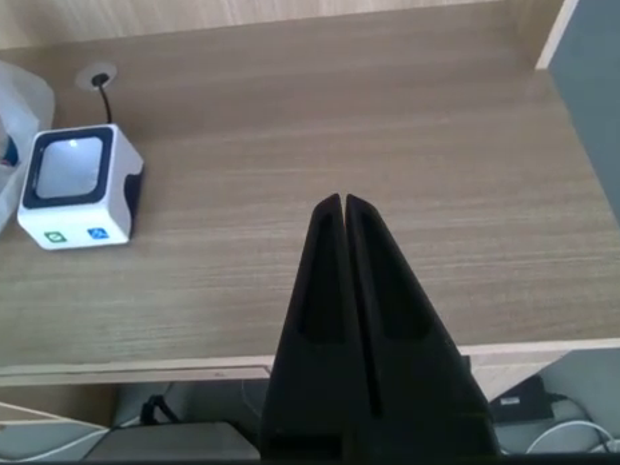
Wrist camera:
depth difference (the surface at (603,394) farther than the white barcode scanner seen at (79,187)): 63.4 cm
which nearer the surface at (221,324) or the surface at (4,103): The surface at (221,324)
the surface at (608,67) range from camera: 148.6 cm
measured depth of the surface at (79,453): 101.2 cm
measured depth of the surface at (619,174): 131.4 cm
true distance the surface at (79,453) to the white barcode scanner seen at (79,187): 87.9 cm
3D distance between the surface at (608,67) and the surface at (579,380): 108.0 cm
